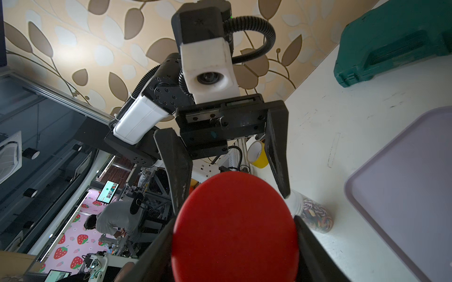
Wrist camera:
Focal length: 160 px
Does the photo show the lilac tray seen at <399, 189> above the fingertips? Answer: Yes.
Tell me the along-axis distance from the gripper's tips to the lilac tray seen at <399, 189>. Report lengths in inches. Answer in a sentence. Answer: Measured along the approach axis, the fingertips are short of the lilac tray seen at <399, 189> by 5.7 in.
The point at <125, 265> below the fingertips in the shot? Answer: Yes.
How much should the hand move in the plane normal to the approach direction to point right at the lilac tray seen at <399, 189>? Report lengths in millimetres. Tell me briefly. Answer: Move the gripper 288 mm right and 107 mm down.
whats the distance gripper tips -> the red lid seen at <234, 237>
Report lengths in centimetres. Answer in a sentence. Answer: The gap from the gripper tips to the red lid seen at <234, 237> is around 0.7 cm.
